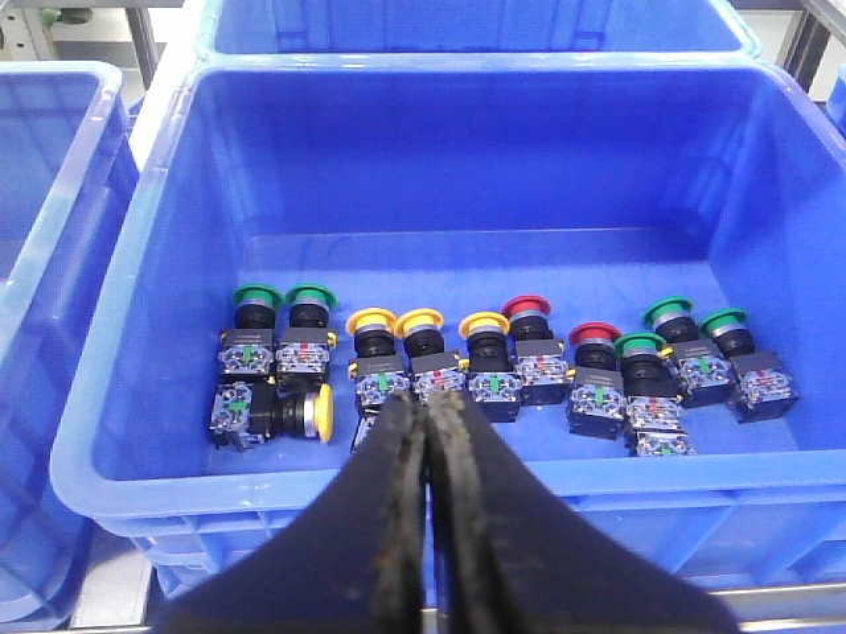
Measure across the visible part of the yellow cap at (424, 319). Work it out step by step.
True size ≈ 3.6 cm
Edge pixels: (394, 327), (441, 315)
Size in the image = sqrt((441 - 394)^2 + (327 - 315)^2) = 49 px
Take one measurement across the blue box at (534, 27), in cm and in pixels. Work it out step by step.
True size ≈ 42.3 cm
Edge pixels: (201, 28), (747, 27)
Size in the image = sqrt((747 - 201)^2 + (28 - 27)^2) = 546 px
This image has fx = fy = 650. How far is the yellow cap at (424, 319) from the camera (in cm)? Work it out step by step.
Depth = focal length * true size / size in the image = 650 * 3.6 / 49 = 47.8 cm
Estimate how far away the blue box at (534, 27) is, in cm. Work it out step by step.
Depth = focal length * true size / size in the image = 650 * 42.3 / 546 = 50.4 cm
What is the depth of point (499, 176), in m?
0.53
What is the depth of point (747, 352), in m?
0.47
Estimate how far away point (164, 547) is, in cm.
29.0
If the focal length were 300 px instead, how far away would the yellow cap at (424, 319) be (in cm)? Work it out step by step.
Depth = focal length * true size / size in the image = 300 * 3.6 / 49 = 22.0 cm
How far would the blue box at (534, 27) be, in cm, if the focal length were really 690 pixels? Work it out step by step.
Depth = focal length * true size / size in the image = 690 * 42.3 / 546 = 53.5 cm
